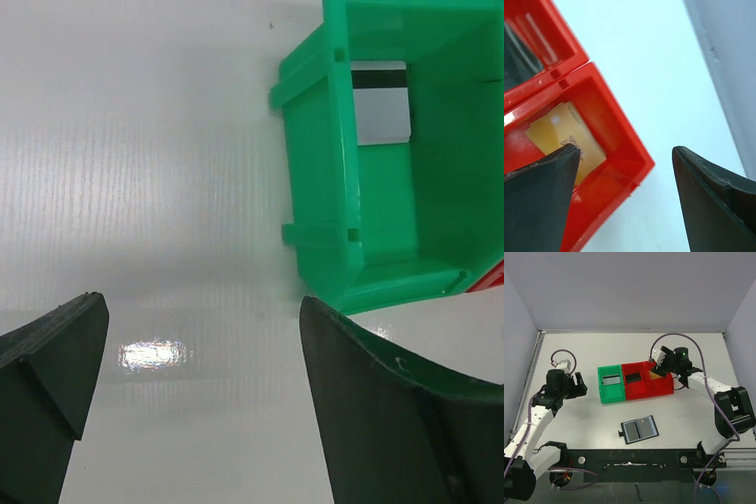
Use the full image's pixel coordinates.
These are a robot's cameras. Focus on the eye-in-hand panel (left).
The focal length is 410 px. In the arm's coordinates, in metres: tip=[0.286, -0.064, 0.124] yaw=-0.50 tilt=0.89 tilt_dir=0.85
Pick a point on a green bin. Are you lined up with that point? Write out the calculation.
Green bin: pixel (336, 157)
Spot straight below the gripper: (160, 275)
Gap right in the image ≈ 0.078 m
Gap up in the image ≈ 0.064 m
Image right, in the arm's axes = (cos(yaw), sin(yaw)) = (cos(-0.50), sin(-0.50)) = (0.878, -0.479)
Image up, in the arm's axes = (-sin(yaw), cos(yaw)) = (0.479, 0.878)
Move = gap right * image right + gap up * image up = 0.078 * (0.878, -0.479) + 0.064 * (0.479, 0.878) = (0.099, 0.019) m
New position = tip + move = (0.286, -0.064) + (0.099, 0.019) = (0.385, -0.045) m
Length of the move = sqrt(0.099^2 + 0.019^2) = 0.101 m
Lined up (within 0.02 m)? 0.101 >= 0.02, so no
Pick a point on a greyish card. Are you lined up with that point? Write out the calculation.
Greyish card: pixel (381, 103)
Spot straight below the gripper: (160, 275)
Gap right in the image ≈ 0.152 m
Gap up in the image ≈ 0.121 m
Image right, in the arm's axes = (cos(yaw), sin(yaw)) = (cos(-0.50), sin(-0.50)) = (0.878, -0.479)
Image up, in the arm's axes = (-sin(yaw), cos(yaw)) = (0.479, 0.878)
Move = gap right * image right + gap up * image up = 0.152 * (0.878, -0.479) + 0.121 * (0.479, 0.878) = (0.191, 0.033) m
New position = tip + move = (0.286, -0.064) + (0.191, 0.033) = (0.477, -0.031) m
Length of the move = sqrt(0.191^2 + 0.033^2) = 0.194 m
Lined up (within 0.02 m)? 0.194 >= 0.02, so no
